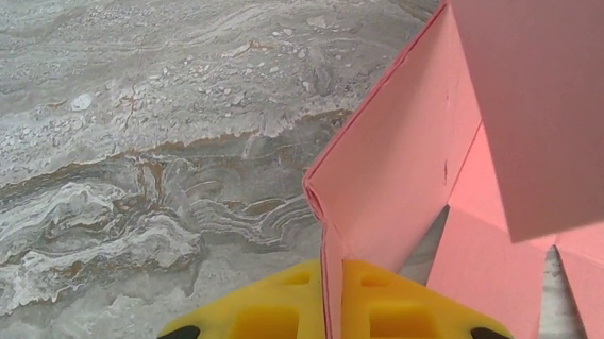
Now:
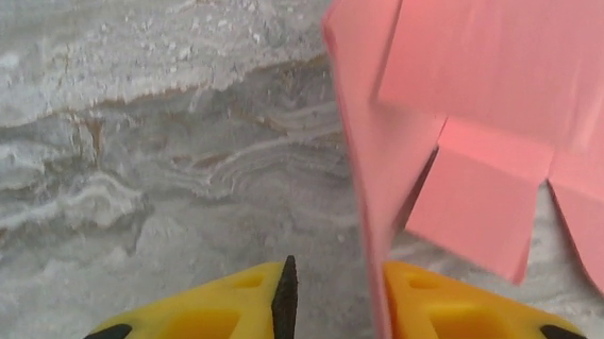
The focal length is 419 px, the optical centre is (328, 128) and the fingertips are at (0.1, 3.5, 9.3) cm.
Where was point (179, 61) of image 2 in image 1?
[233, 106]
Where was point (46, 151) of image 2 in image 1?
[114, 190]
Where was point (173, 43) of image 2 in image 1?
[228, 88]
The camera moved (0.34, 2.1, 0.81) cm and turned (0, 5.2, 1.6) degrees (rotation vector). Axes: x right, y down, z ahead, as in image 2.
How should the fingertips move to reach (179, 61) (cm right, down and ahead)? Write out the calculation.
Match in image 1: (233, 106)
Lens distortion: small
Corrected for the turn = (233, 106) rotated by (0, -5.2, -1.6) degrees = (191, 109)
Shift in y = 109 − 61 = 48 px
Pixels from centre = 109 − 128 = -19 px
Depth = (focal length × move down − pixels from centre × move ahead) ÷ shift = (419 × 2.1 − (-19) × 0.81) ÷ 48 = (879.9 − (-15.39)) ÷ 48 = 895.29 ÷ 48 = 18.7 cm
Right of the camera = (x − centre x) × depth ÷ focal length = (179 − 328) × 18.7 ÷ 419 = -6.6 cm
Down from the camera = (y − centre y) × depth ÷ focal length = (61 − 128) × 18.7 ÷ 419 = -3.0 cm
Offset = (right, down, depth) − fingertips = (-6.6, -3.0, 18.7) − (0.1, 3.5, 9.3) = (-6.7, -6.5, 9.4) cm
Between the fingers? no
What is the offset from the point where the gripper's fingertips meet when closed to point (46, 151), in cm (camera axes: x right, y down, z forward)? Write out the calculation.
Match in image 1: (114, 190)
Lens distortion: small
Corrected for the turn = (114, 190) rotated by (0, -5.2, -1.6) degrees = (66, 200)
Shift in y = 200 − 151 = 49 px
Pixels from centre = 200 − 128 = 72 px
Depth = (focal length × move down − pixels from centre × move ahead) ÷ shift = (419 × 2.1 − 72 × 0.81) ÷ 49 = (879.9 − 58.32) ÷ 49 = 821.58 ÷ 49 = 16.8 cm
Right of the camera ≈ -11.5 cm
Down from the camera ≈ 0.9 cm
Offset = (right, down, depth) − fingertips = (-11.5, 0.9, 16.8) − (0.1, 3.5, 9.3) = (-11.6, -2.6, 7.5) cm
Between the fingers? no
